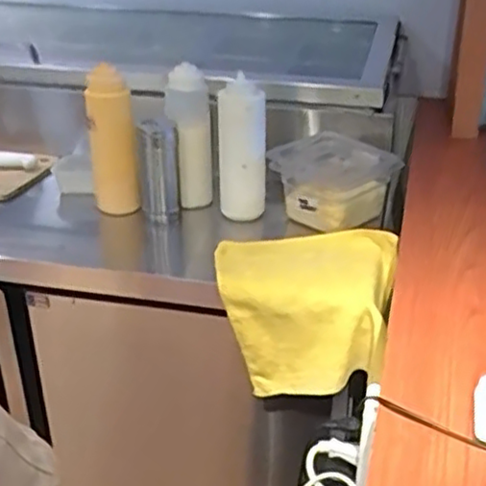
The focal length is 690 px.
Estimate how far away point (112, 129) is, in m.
1.060
